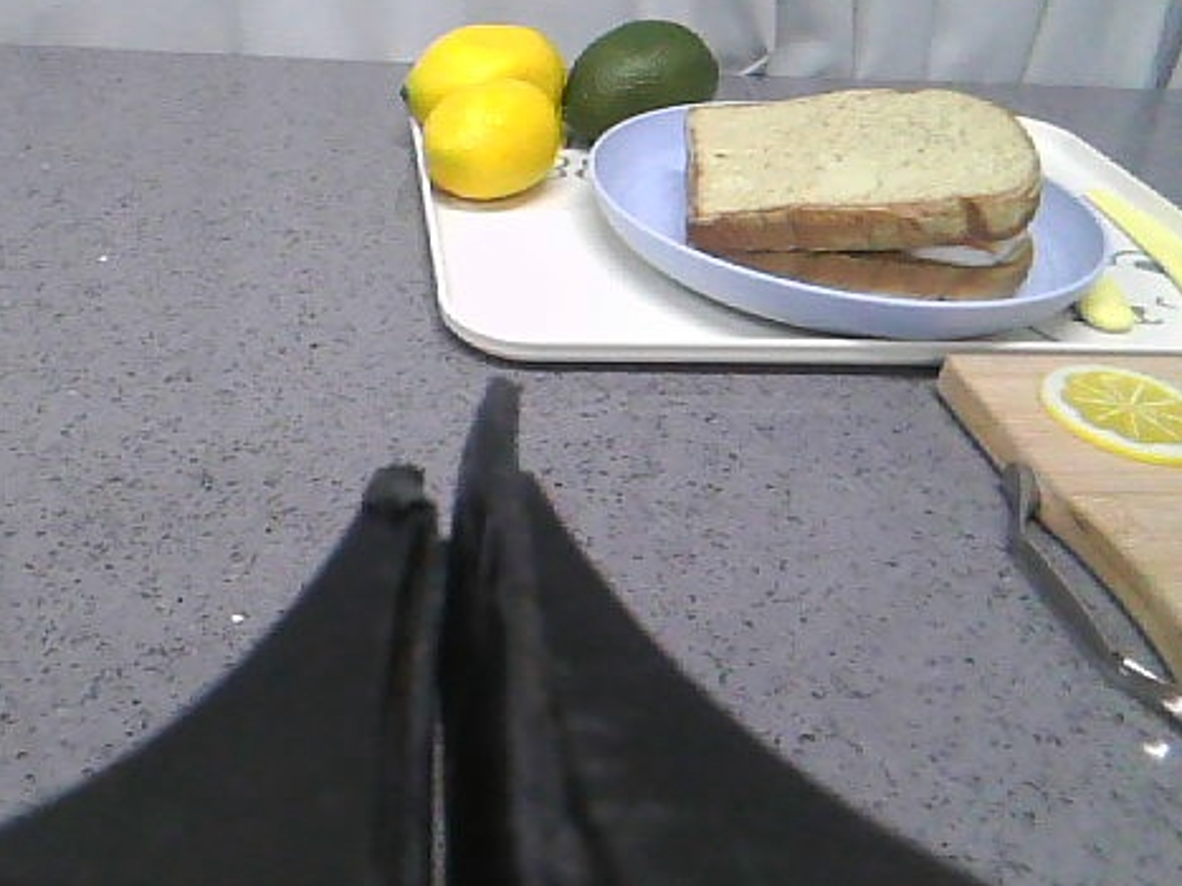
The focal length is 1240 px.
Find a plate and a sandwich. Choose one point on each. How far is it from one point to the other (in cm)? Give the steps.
Plate: pixel (636, 160), depth: about 60.1 cm
Sandwich: pixel (902, 193), depth: about 50.2 cm
Offset in the image plane: about 9.6 cm
Depth offset = 60.1 - 50.2 = 9.9 cm
Distance = sqrt(offset in the image plane^2 + depth offset^2) = sqrt(9.6^2 + 9.9^2) = 13.8 cm
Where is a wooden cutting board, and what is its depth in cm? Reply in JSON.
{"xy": [1178, 540], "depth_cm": 38.2}
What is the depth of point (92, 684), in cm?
32.0
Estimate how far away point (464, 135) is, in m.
0.572
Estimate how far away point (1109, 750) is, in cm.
32.3
